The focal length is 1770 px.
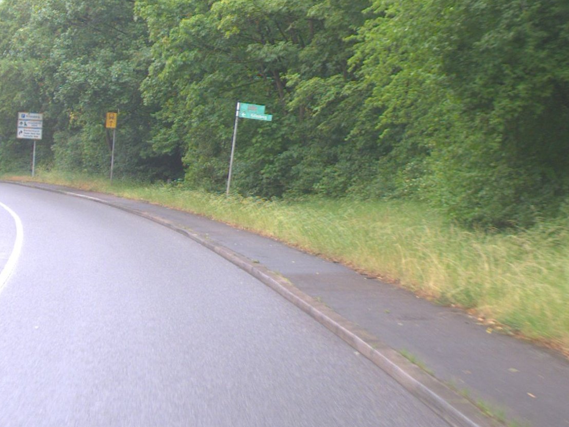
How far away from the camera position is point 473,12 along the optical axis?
24.1 m

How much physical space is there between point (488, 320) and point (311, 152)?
31.2m

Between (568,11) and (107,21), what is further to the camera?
(107,21)

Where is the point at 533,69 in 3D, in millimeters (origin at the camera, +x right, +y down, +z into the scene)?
(3344, -1921, 23853)

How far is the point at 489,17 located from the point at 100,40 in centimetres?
5106

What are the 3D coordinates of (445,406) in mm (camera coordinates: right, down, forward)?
(984, 1171, 10867)

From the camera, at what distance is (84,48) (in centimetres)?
7192

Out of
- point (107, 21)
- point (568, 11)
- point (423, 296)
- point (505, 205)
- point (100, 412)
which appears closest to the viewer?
point (100, 412)

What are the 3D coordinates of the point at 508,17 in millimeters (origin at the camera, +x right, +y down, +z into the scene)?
(3056, -2651, 24146)

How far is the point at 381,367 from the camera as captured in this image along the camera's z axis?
13.1 m

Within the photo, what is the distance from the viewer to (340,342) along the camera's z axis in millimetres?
15011

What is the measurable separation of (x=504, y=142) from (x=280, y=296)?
9161 millimetres

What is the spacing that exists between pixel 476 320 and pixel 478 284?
167cm

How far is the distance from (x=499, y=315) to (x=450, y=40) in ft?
27.0

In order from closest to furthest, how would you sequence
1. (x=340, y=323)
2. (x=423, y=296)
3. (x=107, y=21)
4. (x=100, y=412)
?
(x=100, y=412)
(x=340, y=323)
(x=423, y=296)
(x=107, y=21)

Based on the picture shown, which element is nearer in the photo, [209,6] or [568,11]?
[568,11]

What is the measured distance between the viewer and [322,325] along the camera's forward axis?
16.4 meters

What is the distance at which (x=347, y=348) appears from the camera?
1454 cm

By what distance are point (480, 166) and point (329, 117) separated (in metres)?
19.4

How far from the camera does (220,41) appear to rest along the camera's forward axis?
52972 mm

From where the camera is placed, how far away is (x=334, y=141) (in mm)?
46870

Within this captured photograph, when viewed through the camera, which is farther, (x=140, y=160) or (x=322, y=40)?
(x=140, y=160)

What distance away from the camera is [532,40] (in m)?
24.3
